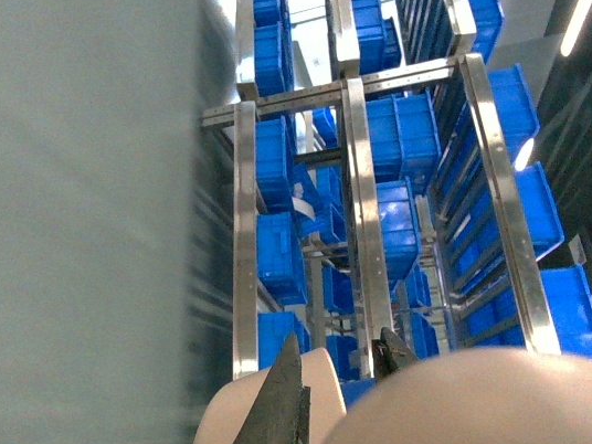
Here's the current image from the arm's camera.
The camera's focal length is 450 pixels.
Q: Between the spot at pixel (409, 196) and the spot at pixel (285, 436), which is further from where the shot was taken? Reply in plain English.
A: The spot at pixel (409, 196) is further.
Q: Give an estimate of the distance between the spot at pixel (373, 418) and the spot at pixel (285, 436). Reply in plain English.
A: ~0.02m
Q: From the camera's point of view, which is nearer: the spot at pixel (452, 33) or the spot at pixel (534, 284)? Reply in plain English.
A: It looks like the spot at pixel (534, 284) is nearer.
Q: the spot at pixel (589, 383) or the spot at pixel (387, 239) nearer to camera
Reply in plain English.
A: That's the spot at pixel (589, 383).
